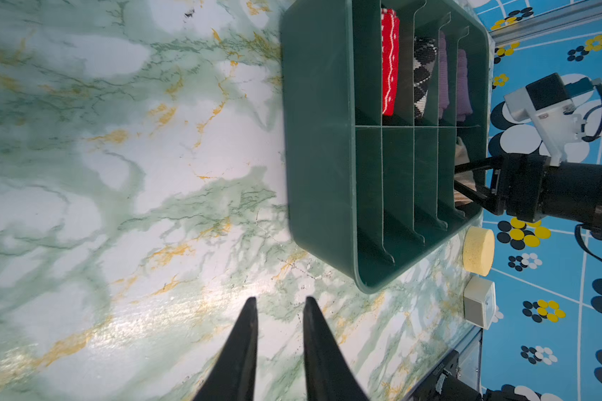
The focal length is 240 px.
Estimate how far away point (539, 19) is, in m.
0.591
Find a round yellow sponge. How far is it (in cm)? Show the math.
Pixel: (478, 242)
Endpoints: (476, 272), (481, 228)
Size in the image = √((481 − 476)² + (272 − 228)²) = 44 px
Real size ≈ 9.6 cm
Depth = focal length × real size / size in the image = 240 × 9.6 / 44 = 52.4 cm
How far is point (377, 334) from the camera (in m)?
0.346
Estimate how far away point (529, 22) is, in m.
0.605
